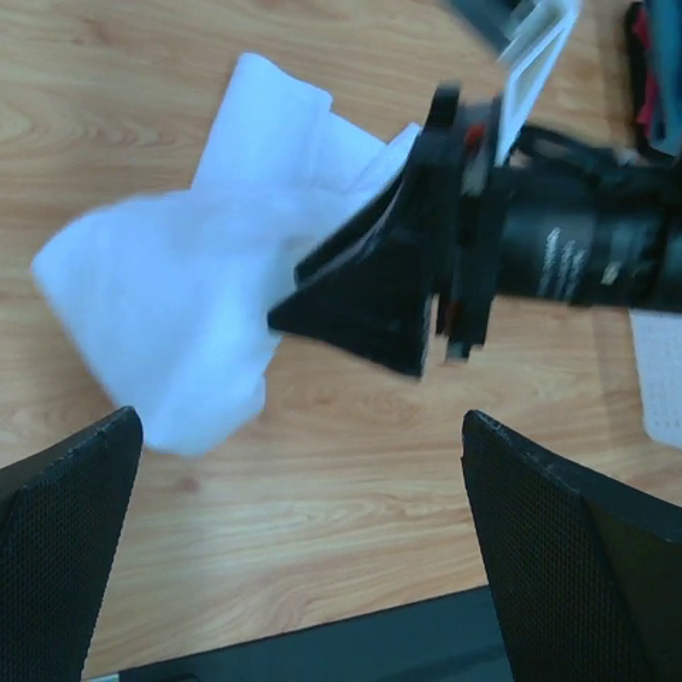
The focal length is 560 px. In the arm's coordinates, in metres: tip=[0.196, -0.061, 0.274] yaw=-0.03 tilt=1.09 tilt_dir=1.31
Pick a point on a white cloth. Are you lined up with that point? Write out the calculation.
White cloth: pixel (162, 284)
Where the gripper would land if lowered vertically: (176, 433)
Error right in the picture ≈ -0.014 m
Error up in the picture ≈ 0.077 m
Picture right, in the arm's axes = (cos(yaw), sin(yaw)) = (cos(-0.03), sin(-0.03)) = (1.000, -0.030)
Picture up, in the arm's axes = (-sin(yaw), cos(yaw)) = (0.030, 1.000)
Move = error right × picture right + error up × picture up = -0.014 × (1.000, -0.030) + 0.077 × (0.030, 1.000) = (-0.012, 0.077) m
Goal = tip + move = (0.196, -0.061) + (-0.012, 0.077) = (0.184, 0.016) m
Distance to move = √((-0.012)² + 0.077²) = 0.078 m
Lined up (within 0.02 m)? 0.078 ≥ 0.02, so no
